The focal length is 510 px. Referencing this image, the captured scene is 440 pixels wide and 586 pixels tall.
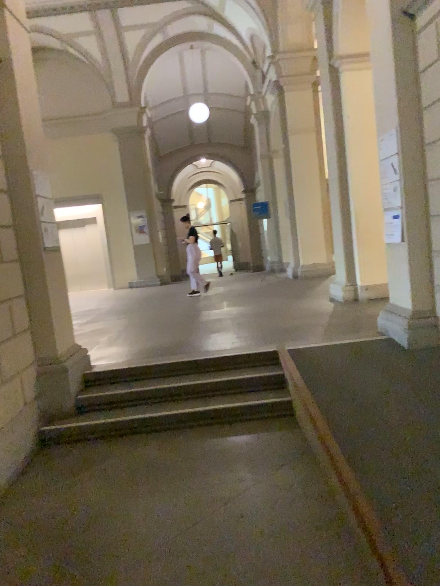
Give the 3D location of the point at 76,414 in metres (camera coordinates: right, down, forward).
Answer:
(-1.23, 1.04, 4.38)

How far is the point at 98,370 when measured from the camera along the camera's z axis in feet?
15.8

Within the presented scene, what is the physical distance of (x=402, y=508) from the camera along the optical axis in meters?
2.29

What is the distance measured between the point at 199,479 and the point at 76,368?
1931mm

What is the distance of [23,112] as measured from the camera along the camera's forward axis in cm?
432

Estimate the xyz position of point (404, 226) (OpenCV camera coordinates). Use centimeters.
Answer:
(156, -56, 433)

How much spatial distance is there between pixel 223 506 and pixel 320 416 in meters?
0.81

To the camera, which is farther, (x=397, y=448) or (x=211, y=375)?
(x=211, y=375)

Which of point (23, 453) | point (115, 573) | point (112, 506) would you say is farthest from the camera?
point (23, 453)

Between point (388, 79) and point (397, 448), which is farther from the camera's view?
point (388, 79)

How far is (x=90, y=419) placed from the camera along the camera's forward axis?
13.9 feet

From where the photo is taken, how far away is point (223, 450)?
3570mm

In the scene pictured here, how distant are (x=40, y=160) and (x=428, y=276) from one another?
3444 millimetres

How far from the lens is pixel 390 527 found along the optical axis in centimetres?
218

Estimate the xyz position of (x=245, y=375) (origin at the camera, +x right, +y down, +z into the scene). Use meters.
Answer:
(0.22, 0.73, 4.52)

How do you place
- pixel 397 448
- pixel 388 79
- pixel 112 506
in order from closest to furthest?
pixel 397 448 → pixel 112 506 → pixel 388 79

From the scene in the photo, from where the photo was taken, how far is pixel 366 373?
3895 mm

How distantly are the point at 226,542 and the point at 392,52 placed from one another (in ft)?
12.5

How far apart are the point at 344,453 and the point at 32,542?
173cm

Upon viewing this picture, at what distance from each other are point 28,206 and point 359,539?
3403 millimetres

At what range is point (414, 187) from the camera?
4250 mm

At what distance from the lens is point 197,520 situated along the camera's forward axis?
272cm
